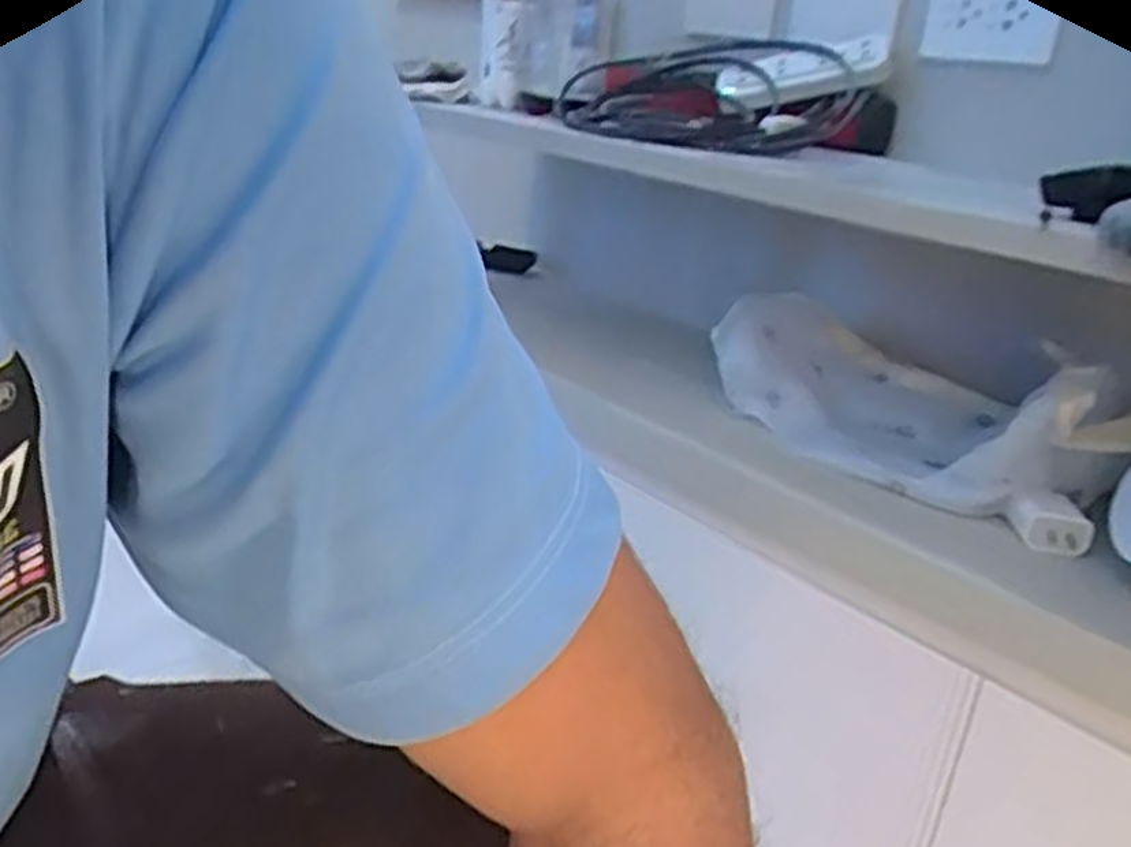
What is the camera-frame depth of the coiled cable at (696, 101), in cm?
86.1
